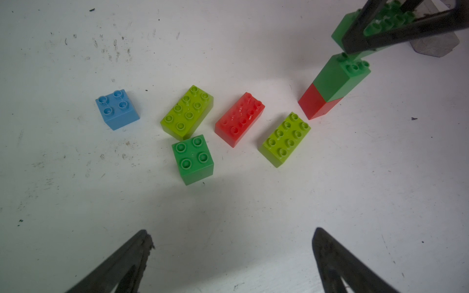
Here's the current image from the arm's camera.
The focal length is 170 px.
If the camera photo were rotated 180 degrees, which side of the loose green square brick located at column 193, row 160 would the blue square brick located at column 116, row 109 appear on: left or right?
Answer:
right
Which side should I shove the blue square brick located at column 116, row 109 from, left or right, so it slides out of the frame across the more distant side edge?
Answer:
left
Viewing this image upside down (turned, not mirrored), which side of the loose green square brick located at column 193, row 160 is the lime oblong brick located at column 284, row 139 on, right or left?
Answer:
left
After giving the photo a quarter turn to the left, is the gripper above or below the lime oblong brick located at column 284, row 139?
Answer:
below
